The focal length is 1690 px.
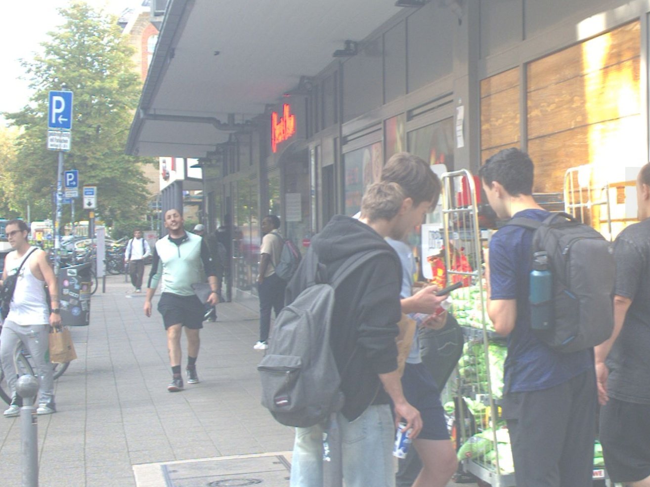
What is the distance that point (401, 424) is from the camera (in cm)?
626

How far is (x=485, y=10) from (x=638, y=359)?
582 cm

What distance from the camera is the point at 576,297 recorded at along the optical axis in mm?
5922

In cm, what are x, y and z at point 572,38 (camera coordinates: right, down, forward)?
(147, -121, 1005)

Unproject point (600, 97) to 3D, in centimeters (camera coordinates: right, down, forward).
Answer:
(156, -82, 956)

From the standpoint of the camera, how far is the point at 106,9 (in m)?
79.2

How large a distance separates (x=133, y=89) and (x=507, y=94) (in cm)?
6801

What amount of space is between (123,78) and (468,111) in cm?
6580

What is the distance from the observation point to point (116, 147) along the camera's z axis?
7810cm

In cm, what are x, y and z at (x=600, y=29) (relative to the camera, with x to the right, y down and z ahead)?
(154, -119, 944)

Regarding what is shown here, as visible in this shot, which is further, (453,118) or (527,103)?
(453,118)

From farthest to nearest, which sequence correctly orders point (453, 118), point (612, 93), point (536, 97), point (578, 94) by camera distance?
point (453, 118) > point (536, 97) > point (578, 94) > point (612, 93)

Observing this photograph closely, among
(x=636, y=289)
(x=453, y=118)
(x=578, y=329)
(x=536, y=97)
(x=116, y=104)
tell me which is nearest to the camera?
(x=578, y=329)

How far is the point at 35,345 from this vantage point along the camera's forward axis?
14851mm

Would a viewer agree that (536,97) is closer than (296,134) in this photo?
Yes

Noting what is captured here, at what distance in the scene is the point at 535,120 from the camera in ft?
35.6

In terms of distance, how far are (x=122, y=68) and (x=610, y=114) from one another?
7024 centimetres

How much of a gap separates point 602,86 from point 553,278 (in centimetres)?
373

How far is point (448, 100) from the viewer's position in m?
13.8

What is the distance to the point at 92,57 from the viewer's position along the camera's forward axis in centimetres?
7871

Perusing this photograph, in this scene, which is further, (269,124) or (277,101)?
(269,124)

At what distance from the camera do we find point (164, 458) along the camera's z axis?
11487mm

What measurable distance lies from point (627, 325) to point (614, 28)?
354 cm
